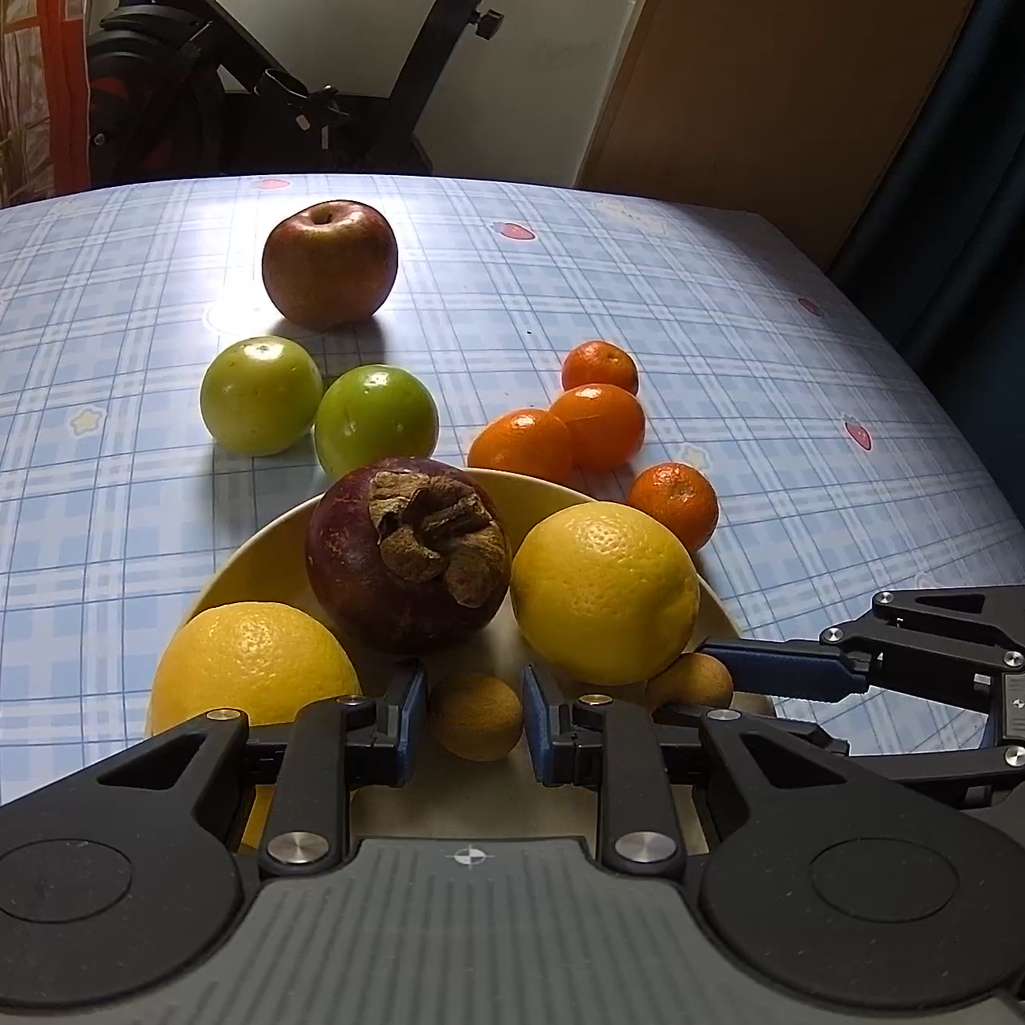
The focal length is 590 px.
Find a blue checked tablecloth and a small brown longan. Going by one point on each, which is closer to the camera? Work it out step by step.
Blue checked tablecloth: at (50, 513), depth: about 18.8 cm
Small brown longan: at (475, 727), depth: about 14.3 cm
Compare the depths: 14.3 < 18.8
Closer to the camera: small brown longan
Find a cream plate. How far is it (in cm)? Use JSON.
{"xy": [263, 552], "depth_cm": 17.4}
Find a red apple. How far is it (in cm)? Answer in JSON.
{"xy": [329, 263], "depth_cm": 23.0}
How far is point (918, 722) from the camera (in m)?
0.217
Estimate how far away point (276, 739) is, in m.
0.095
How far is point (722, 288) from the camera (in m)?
0.393
